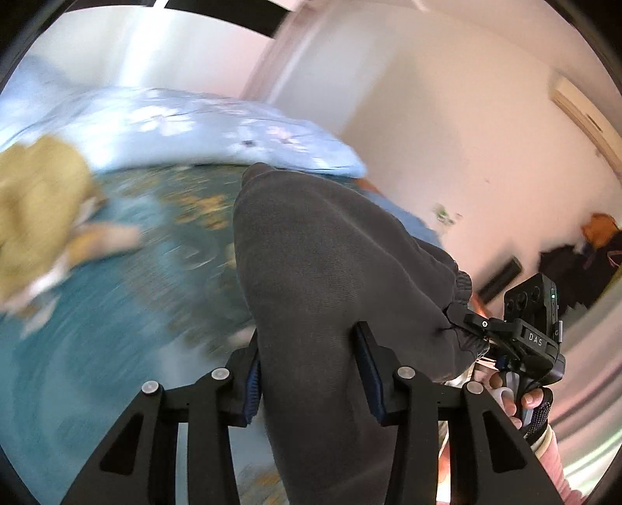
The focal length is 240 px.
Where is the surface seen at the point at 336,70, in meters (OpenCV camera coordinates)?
(0.307, -2.253, 2.035)

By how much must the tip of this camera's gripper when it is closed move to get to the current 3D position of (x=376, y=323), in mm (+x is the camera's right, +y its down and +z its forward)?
(38, -3, 1)

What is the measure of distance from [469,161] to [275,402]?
2.065 meters

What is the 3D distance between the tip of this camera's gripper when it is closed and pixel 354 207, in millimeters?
87

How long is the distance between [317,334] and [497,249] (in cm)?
197.2

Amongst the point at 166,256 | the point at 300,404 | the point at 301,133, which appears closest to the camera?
the point at 300,404

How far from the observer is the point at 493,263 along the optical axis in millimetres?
1474

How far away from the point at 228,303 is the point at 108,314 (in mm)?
167

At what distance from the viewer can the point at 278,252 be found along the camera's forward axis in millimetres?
125

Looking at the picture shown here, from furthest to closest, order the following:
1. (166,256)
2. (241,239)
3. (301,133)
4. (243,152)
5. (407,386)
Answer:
(301,133)
(243,152)
(166,256)
(241,239)
(407,386)

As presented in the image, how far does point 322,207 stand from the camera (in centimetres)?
14.2

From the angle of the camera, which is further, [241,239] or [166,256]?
[166,256]

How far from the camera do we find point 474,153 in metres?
1.397

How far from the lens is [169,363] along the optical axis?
0.716ft

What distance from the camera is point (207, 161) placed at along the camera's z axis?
1.674 ft

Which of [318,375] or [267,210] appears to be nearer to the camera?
[318,375]

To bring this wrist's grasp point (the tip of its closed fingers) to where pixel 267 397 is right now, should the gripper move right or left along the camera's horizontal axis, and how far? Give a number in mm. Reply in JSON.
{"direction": "left", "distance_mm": 18}

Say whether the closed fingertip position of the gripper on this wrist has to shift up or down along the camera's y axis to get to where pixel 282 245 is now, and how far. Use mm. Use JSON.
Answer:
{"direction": "up", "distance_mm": 47}

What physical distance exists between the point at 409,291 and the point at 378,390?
3.72 inches

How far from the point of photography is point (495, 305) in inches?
55.17

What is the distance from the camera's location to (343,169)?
0.885 m

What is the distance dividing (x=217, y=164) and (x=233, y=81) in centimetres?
134.3

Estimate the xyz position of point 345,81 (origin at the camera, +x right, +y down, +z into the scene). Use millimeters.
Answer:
(391, -2040, 2009)

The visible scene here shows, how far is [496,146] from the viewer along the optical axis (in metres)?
1.245

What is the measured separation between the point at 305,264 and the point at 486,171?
199.4 centimetres

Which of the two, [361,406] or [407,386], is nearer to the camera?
[407,386]

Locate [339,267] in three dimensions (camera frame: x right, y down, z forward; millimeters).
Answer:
(16, 0, 128)
